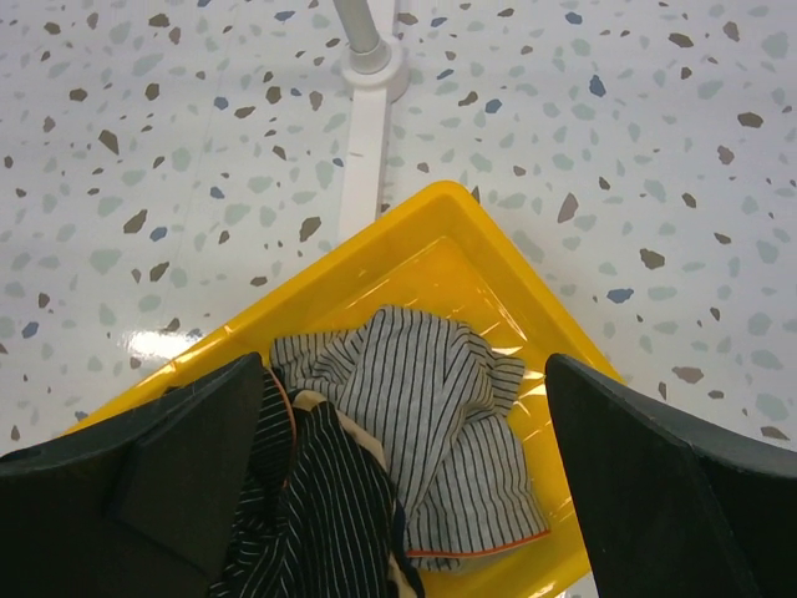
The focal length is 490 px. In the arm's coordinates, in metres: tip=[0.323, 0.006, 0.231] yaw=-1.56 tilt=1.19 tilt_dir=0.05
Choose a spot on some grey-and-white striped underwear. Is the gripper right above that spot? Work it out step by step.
Grey-and-white striped underwear: at (424, 412)
Where the gripper would land: (433, 413)
Gap right in the image ≈ -0.006 m
Gap up in the image ≈ 0.001 m
Image right, in the arm's axes = (cos(yaw), sin(yaw)) = (cos(-1.56), sin(-1.56)) = (0.011, -1.000)
Image up, in the arm's axes = (-sin(yaw), cos(yaw)) = (1.000, 0.011)
Move = gap right × image right + gap up × image up = -0.006 × (0.011, -1.000) + 0.001 × (1.000, 0.011) = (0.001, 0.006) m
Target = tip + move = (0.323, 0.006) + (0.001, 0.006) = (0.324, 0.012) m
Length of the move = √(0.001² + 0.006²) = 0.006 m
Lined up (within 0.02 m)? 0.006 < 0.02, so yes
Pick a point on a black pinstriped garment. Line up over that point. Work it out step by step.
Black pinstriped garment: at (318, 511)
Where the gripper would land: (433, 413)
Gap right in the image ≈ -0.058 m
Gap up in the image ≈ -0.051 m
Image right, in the arm's axes = (cos(yaw), sin(yaw)) = (cos(-1.56), sin(-1.56)) = (0.011, -1.000)
Image up, in the arm's axes = (-sin(yaw), cos(yaw)) = (1.000, 0.011)
Move = gap right × image right + gap up × image up = -0.058 × (0.011, -1.000) + (-0.051) × (1.000, 0.011) = (-0.052, 0.057) m
Target = tip + move = (0.323, 0.006) + (-0.052, 0.057) = (0.271, 0.063) m
Length of the move = √((-0.052)² + 0.057²) = 0.077 m
Lined up already (within 0.02 m)? 0.077 ≥ 0.02, so no
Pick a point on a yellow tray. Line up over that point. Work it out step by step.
Yellow tray: at (438, 201)
Where the gripper would land: (433, 413)
Gap right in the image ≈ 0.007 m
Gap up in the image ≈ 0.143 m
Image right, in the arm's axes = (cos(yaw), sin(yaw)) = (cos(-1.56), sin(-1.56)) = (0.011, -1.000)
Image up, in the arm's axes = (-sin(yaw), cos(yaw)) = (1.000, 0.011)
Move = gap right × image right + gap up × image up = 0.007 × (0.011, -1.000) + 0.143 × (1.000, 0.011) = (0.143, -0.005) m
Target = tip + move = (0.323, 0.006) + (0.143, -0.005) = (0.466, 0.001) m
Length of the move = √(0.143² + (-0.005)²) = 0.143 m
Lined up already (within 0.02 m)? 0.143 ≥ 0.02, so no
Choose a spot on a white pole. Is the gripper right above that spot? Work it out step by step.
White pole: at (359, 25)
Where the gripper would land: (433, 413)
Gap right in the image ≈ -0.050 m
Gap up in the image ≈ 0.288 m
Image right, in the arm's axes = (cos(yaw), sin(yaw)) = (cos(-1.56), sin(-1.56)) = (0.011, -1.000)
Image up, in the arm's axes = (-sin(yaw), cos(yaw)) = (1.000, 0.011)
Move = gap right × image right + gap up × image up = -0.050 × (0.011, -1.000) + 0.288 × (1.000, 0.011) = (0.287, 0.053) m
Target = tip + move = (0.323, 0.006) + (0.287, 0.053) = (0.610, 0.059) m
Length of the move = √(0.287² + 0.053²) = 0.292 m
Lined up (within 0.02 m)? 0.292 ≥ 0.02, so no
